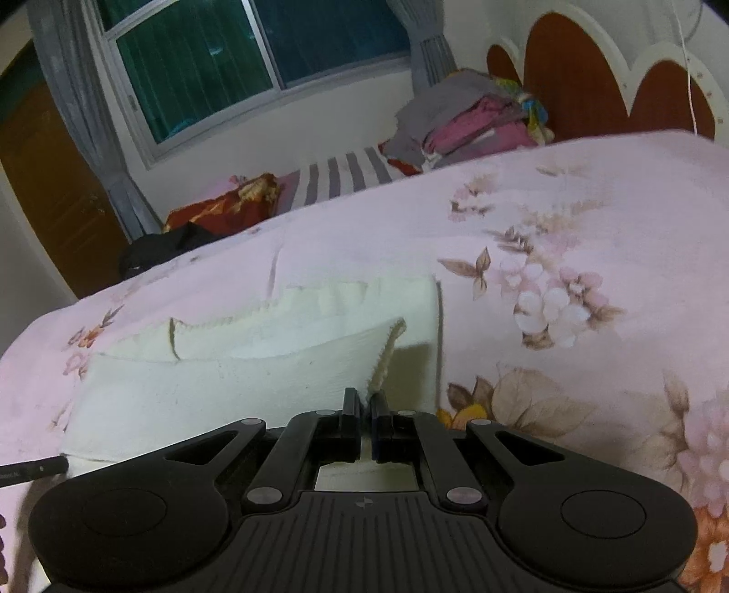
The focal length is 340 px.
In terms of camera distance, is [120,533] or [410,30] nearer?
[120,533]

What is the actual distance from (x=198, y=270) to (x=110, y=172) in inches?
69.42

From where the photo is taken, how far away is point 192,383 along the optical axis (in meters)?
0.256

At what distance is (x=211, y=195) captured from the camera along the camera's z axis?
172.2 centimetres

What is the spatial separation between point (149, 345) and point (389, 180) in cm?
110.2

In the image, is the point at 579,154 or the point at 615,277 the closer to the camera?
the point at 615,277

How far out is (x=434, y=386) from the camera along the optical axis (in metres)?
0.207

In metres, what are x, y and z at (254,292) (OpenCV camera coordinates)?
(-0.116, -0.023, 0.345)

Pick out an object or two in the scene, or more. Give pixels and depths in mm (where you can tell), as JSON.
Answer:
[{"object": "brown door", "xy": [50, 192]}, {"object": "window", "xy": [237, 59]}, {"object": "red scalloped headboard", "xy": [579, 87], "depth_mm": 827}, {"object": "garment", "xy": [219, 379]}]

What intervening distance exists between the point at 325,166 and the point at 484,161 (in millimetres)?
1353

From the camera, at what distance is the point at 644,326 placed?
185mm

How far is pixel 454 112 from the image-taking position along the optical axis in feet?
3.668

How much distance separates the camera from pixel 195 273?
16.84 inches

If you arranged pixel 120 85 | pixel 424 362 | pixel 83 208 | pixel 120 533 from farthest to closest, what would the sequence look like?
pixel 83 208 > pixel 120 85 > pixel 424 362 > pixel 120 533

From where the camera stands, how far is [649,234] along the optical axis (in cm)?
24.6

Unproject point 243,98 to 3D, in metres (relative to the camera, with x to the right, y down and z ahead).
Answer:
(-0.667, -1.192, 1.510)

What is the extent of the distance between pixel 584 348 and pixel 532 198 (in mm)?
221

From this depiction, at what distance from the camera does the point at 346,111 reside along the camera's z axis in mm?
1598
